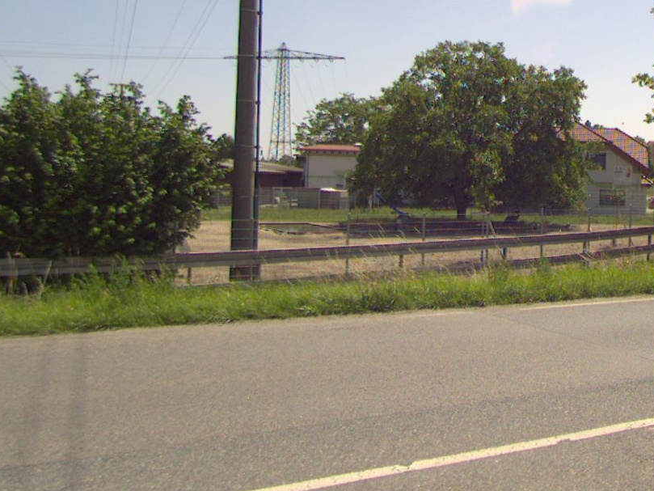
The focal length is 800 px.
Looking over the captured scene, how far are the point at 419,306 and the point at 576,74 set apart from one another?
136 feet

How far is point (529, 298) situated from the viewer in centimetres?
1012

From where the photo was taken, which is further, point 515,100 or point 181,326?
point 515,100

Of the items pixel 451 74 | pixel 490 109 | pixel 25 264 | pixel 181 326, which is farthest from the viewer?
pixel 451 74

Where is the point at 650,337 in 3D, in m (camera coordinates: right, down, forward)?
(3.27, 0.93, 7.71)

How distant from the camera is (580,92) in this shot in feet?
153

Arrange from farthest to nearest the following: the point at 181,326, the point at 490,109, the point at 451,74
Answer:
the point at 451,74 > the point at 490,109 > the point at 181,326

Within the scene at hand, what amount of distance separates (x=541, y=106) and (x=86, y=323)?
40928 millimetres

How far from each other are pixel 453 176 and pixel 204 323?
3804 centimetres

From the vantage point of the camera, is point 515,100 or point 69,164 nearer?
point 69,164

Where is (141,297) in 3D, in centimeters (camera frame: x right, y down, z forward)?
(-186, 50, 904)

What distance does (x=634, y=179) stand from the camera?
2346 inches

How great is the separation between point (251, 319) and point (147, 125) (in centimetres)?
1052

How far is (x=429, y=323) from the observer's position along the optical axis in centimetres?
849

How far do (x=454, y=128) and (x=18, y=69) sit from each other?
3064 cm

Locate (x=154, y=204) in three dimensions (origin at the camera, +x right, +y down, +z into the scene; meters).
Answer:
(-3.38, -0.84, 17.39)

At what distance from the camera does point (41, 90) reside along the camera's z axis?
58.2ft

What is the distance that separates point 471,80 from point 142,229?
107 feet

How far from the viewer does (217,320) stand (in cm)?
876

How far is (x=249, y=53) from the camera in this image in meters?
19.1

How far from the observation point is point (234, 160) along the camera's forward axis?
63.1ft

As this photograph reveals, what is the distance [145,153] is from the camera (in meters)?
17.5

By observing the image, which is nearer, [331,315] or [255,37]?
[331,315]
